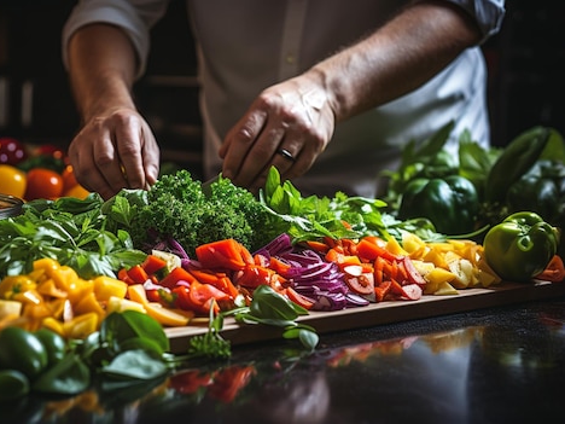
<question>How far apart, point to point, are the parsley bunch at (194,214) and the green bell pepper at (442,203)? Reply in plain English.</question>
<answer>roughly 39 cm</answer>
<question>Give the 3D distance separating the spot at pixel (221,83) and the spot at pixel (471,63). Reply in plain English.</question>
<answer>Best guess: 36 cm.</answer>
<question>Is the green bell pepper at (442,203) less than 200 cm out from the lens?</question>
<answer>yes</answer>
